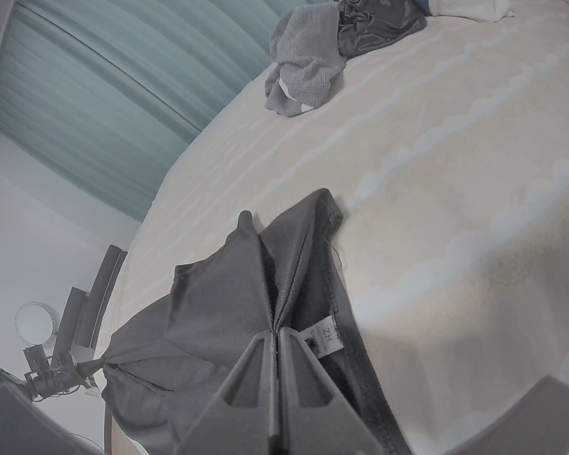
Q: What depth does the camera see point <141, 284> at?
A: 0.409 m from the camera.
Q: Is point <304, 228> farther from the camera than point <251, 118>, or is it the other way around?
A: Point <251, 118>, I'd say.
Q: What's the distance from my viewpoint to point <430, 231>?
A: 0.096 m or so.
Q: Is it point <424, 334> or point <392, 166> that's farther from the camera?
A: Point <392, 166>, I'd say.
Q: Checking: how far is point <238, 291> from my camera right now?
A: It's roughly 0.150 m from the lens.
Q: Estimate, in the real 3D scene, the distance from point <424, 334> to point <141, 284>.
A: approx 0.548 m
